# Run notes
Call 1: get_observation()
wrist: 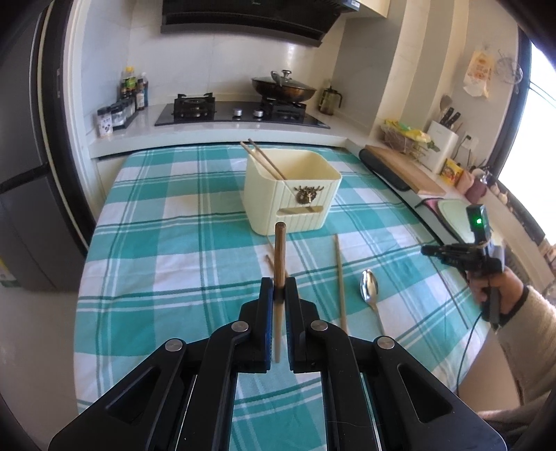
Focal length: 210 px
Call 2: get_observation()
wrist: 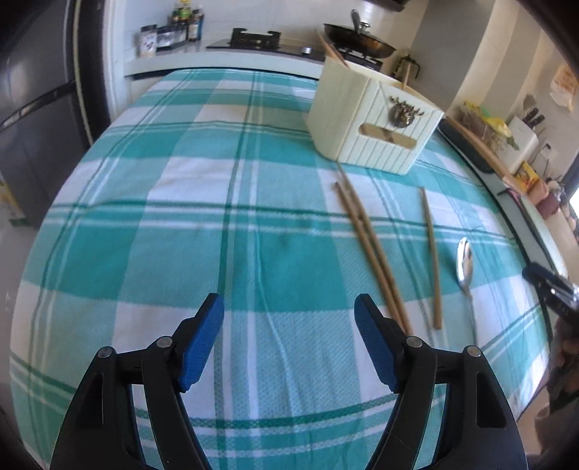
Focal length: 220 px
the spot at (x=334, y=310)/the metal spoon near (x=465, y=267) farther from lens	metal spoon near (x=465, y=267)
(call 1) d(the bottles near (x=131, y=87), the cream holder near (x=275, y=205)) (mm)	1012
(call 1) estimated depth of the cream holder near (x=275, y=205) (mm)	365
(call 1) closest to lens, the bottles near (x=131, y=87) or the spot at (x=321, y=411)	spot at (x=321, y=411)
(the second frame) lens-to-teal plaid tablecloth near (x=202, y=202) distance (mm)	196
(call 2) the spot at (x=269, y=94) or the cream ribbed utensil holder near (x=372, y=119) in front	cream ribbed utensil holder near (x=372, y=119)
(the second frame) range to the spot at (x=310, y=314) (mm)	157
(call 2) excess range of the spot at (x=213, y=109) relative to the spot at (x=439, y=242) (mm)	74
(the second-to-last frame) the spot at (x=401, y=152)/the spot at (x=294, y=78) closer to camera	spot at (x=401, y=152)
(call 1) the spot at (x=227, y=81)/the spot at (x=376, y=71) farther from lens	spot at (x=227, y=81)
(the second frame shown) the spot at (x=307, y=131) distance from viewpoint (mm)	321
